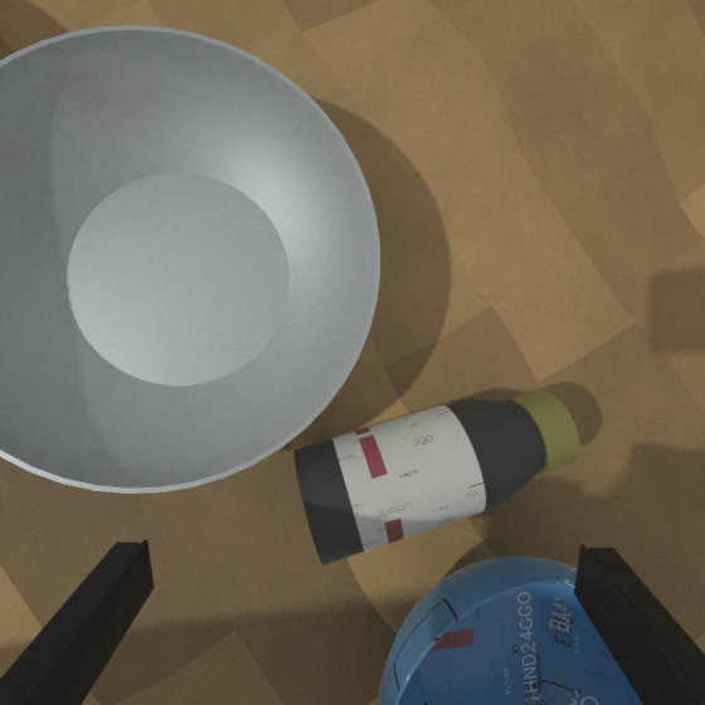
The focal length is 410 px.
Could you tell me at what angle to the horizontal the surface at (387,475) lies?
21 degrees.
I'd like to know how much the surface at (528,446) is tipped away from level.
22 degrees.
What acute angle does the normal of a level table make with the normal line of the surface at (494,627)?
0 degrees.
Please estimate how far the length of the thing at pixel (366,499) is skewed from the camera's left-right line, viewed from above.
16 degrees.
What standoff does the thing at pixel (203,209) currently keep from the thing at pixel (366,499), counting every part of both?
10 mm.
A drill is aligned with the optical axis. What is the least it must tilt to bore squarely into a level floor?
6 degrees.
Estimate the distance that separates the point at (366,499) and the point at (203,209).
131 mm.
